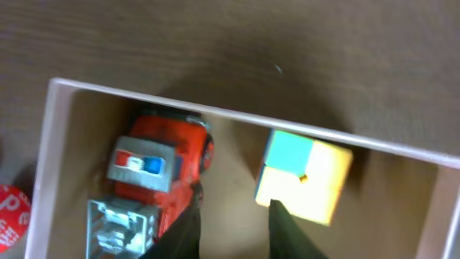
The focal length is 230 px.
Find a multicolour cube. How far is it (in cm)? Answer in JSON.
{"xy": [304, 171], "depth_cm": 15.1}
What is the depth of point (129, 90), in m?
0.219
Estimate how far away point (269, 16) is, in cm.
20.1
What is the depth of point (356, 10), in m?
0.192
